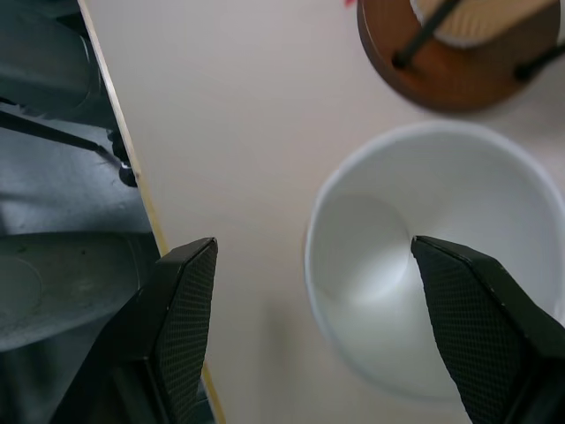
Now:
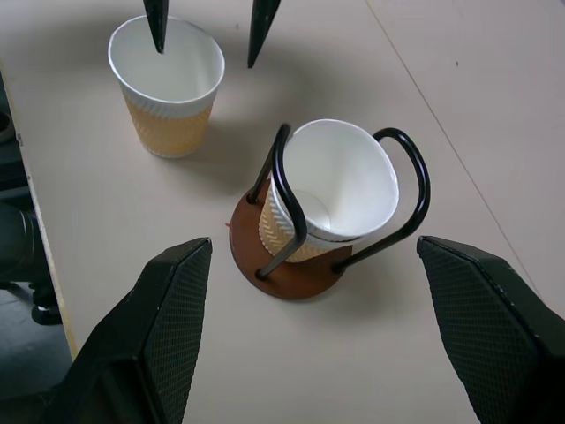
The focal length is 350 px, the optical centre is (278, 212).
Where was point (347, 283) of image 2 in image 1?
[530, 92]
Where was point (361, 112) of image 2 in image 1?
out of view
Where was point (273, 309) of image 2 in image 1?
[414, 120]
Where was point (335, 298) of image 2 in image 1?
[510, 111]
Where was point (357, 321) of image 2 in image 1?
[539, 147]
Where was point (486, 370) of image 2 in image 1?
on the gripper
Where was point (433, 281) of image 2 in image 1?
on the gripper
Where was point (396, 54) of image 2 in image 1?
out of view
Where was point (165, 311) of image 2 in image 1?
on the gripper
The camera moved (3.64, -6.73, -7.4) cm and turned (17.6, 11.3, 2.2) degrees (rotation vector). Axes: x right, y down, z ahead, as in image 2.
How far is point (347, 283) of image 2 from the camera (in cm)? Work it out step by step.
Match in image 1: (530, 92)
Lens distortion: small
Corrected for the turn = (530, 92) rotated by (-17.6, -11.3, -2.2) degrees = (425, 204)
Disparity in y = 204 − 283 = -79 px
Pixels from centre = 204 − 212 = -8 px
Depth = (focal length × move down − pixels from centre × move ahead) / disparity = (350 × (-6.73) − (-8) × (-7.4)) / (-79) = (-2355.5 − 59.2) / (-79) = -2414.7 / (-79) = 30.6 cm
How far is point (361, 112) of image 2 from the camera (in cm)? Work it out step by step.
Match in image 1: out of view, so can't triangulate
Depth by eye ≈ 36.8 cm
